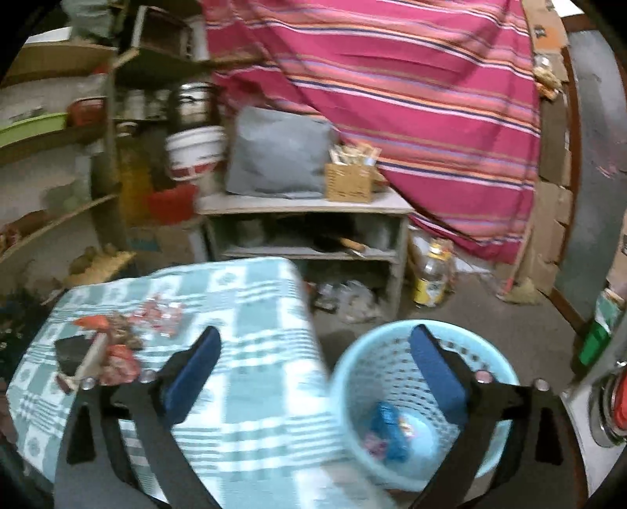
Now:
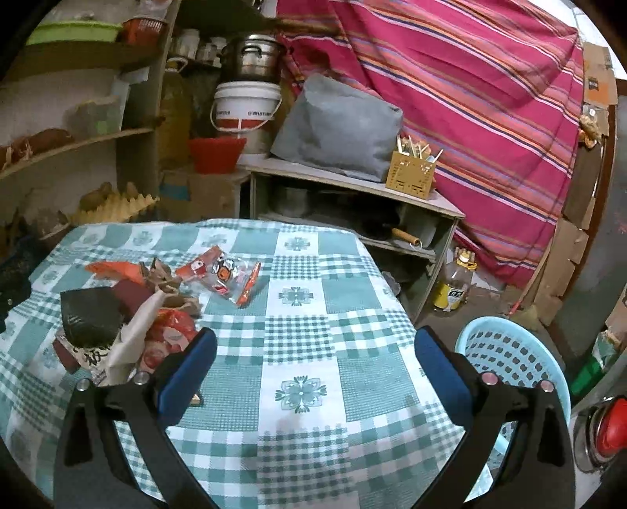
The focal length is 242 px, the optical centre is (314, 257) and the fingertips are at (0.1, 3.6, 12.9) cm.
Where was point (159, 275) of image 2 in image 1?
[115, 322]
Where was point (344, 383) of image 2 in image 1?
[227, 394]
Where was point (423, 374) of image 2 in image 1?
[303, 388]
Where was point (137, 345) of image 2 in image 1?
[93, 368]
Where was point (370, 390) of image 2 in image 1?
[247, 400]
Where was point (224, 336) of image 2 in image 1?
[156, 361]
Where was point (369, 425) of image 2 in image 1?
[239, 428]
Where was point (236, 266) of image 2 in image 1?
[167, 308]
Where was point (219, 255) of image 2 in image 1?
[155, 301]
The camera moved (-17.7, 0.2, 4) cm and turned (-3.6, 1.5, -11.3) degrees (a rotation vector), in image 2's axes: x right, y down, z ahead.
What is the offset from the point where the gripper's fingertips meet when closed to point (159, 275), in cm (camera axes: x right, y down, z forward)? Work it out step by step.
Match in image 1: (115, 322)
Lens distortion: too large to triangulate
Depth by eye ~ 27.5 cm
Right of the camera ~ -20.8 cm
Down from the camera ~ 2.4 cm
From the fingertips = (right, down, depth) - fingertips = (-20.8, 2.4, 27.5) - (0.1, 3.6, 12.9) = (-20.9, -1.2, 14.6) cm
Between the fingers? no
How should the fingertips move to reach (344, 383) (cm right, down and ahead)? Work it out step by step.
Match in image 1: (227, 394)
Lens distortion: too large to triangulate
Depth by eye ~ 22.2 cm
Right of the camera ~ 3.1 cm
Down from the camera ~ 13.0 cm
From the fingertips = (right, down, depth) - fingertips = (3.1, 13.0, 22.2) - (0.1, 3.6, 12.9) = (3.0, 9.4, 9.3) cm
Between the fingers? no
